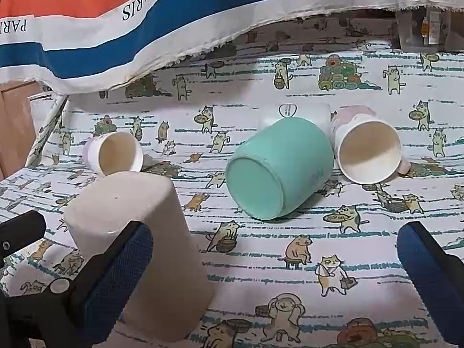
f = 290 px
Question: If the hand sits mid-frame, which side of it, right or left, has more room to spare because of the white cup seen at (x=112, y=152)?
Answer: Right

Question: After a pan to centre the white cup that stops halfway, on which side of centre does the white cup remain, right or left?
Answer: Left

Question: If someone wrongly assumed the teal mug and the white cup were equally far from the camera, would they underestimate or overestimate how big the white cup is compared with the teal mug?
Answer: Underestimate

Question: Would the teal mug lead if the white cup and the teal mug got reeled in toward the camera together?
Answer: Yes

